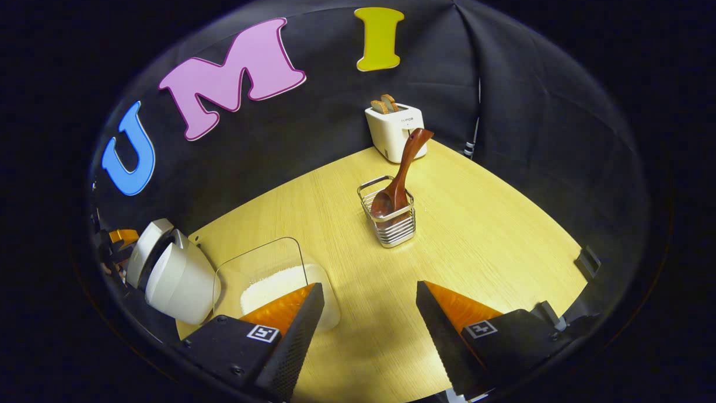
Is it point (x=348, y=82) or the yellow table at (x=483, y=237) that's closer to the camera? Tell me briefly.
The yellow table at (x=483, y=237).
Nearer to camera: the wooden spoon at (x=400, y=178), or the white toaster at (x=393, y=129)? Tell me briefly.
The wooden spoon, it seems.
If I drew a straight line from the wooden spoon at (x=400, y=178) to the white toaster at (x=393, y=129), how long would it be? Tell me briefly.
It's about 225 millimetres.
